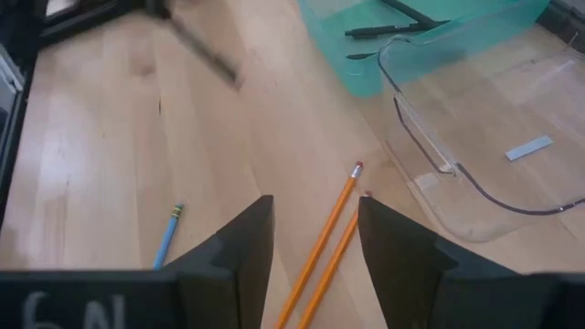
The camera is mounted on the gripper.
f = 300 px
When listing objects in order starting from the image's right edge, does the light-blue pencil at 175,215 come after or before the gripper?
after

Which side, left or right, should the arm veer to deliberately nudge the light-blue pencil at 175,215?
left

